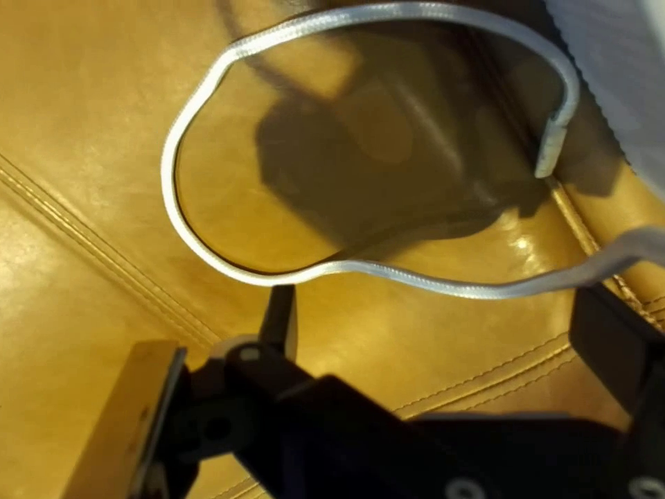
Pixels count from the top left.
ok so the spot at (x=91, y=121) and the tan leather chair seat at (x=28, y=292), which one is further away from the camera in this shot
Answer in a sentence.

Between the spot at (x=91, y=121) and the tan leather chair seat at (x=28, y=292), the one lying at greater depth is the tan leather chair seat at (x=28, y=292).

Looking at this photo, what's the depth of the spot at (x=19, y=87)? (Unit: centimetres) Answer in a sentence.

The spot at (x=19, y=87) sits 23.0 cm from the camera.

Estimate depth: the spot at (x=648, y=276). (Unit: centimetres) Answer in a sentence.

The depth of the spot at (x=648, y=276) is 23.4 cm.

Could you estimate how far the spot at (x=445, y=373) is from the camera? (Unit: centimetres) Answer in a sentence.

Looking through the camera, the spot at (x=445, y=373) is about 28.0 cm away.

What's the depth of the spot at (x=354, y=177) in this frame? (Unit: centimetres) Answer in a sentence.

In this image, the depth of the spot at (x=354, y=177) is roughly 24.0 cm.

What distance is the spot at (x=557, y=323) from the camera at? (Unit: centimetres) Answer in a sentence.

The spot at (x=557, y=323) lies at roughly 25.3 cm from the camera.

